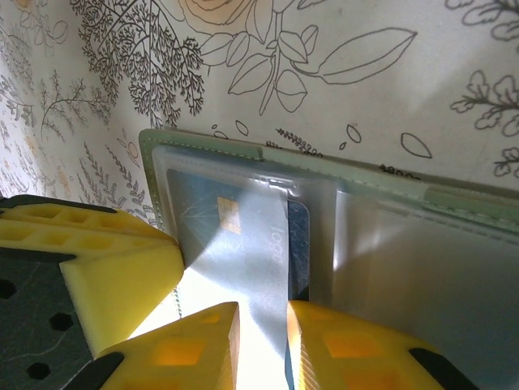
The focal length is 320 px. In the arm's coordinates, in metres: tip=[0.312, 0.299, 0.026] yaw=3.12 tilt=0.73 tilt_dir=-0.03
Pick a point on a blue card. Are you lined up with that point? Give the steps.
Blue card: at (299, 244)
Where the gripper would land, going straight down: (282, 300)
Gap right in the image ~ 0.006 m
Gap up in the image ~ 0.023 m
Image right, in the arm's axes = (cos(yaw), sin(yaw)) = (cos(3.12), sin(3.12)) = (-1.000, 0.022)
Image up, in the arm's axes = (-sin(yaw), cos(yaw)) = (-0.022, -1.000)
Move = gap right * image right + gap up * image up = 0.006 * (-1.000, 0.022) + 0.023 * (-0.022, -1.000) = (-0.007, -0.023) m
Target = tip + move = (0.312, 0.299) + (-0.007, -0.023) = (0.305, 0.276) m
Distance to move = sqrt((-0.007)**2 + (-0.023)**2) = 0.024 m
Lined up (within 0.02 m)? 0.024 >= 0.02, so no
